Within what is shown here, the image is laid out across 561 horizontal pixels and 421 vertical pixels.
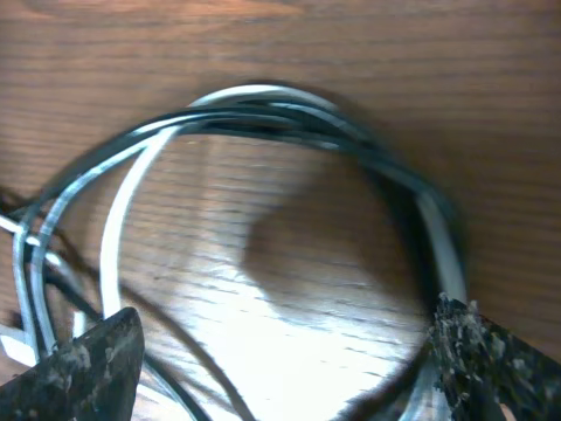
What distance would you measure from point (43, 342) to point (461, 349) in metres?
0.156

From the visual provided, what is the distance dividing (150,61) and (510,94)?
0.381 feet

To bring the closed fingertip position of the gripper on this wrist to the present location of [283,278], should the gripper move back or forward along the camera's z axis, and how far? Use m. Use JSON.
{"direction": "forward", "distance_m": 0.029}

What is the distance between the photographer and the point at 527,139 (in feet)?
0.334

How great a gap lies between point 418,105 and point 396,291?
5.5 centimetres

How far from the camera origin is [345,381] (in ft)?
0.393

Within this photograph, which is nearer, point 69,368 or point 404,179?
point 69,368

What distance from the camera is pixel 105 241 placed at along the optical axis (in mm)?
144

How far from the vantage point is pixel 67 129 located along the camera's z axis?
0.147 meters

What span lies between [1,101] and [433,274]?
18.0 cm

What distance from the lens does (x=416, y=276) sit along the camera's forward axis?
11.2 cm

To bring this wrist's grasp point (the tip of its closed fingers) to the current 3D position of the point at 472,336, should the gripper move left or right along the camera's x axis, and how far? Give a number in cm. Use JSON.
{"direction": "right", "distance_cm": 4.4}

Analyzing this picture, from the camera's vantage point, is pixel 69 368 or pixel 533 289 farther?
pixel 533 289

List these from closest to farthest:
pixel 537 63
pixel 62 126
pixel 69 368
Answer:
pixel 69 368, pixel 537 63, pixel 62 126

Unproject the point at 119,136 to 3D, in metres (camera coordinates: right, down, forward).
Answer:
(-0.060, -0.028, 0.140)

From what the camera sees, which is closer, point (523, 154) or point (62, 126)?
point (523, 154)

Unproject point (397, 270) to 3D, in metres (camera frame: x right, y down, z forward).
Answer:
(0.035, 0.018, 0.113)

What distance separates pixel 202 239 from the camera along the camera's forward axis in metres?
0.132

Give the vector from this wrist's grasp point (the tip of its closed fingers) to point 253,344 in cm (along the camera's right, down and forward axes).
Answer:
(-0.9, 1.1, 3.4)

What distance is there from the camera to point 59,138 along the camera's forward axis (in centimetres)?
14.9

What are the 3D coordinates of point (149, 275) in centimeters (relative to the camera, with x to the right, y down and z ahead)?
(-4.8, 2.4, 13.9)

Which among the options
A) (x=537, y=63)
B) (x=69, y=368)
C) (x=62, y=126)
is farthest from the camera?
(x=62, y=126)

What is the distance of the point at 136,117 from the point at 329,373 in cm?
11.1

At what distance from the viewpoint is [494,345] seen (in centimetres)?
7.8

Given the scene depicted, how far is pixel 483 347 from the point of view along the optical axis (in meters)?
0.082

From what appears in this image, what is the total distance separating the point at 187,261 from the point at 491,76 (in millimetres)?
111

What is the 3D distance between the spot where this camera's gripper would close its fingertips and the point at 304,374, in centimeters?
3.5
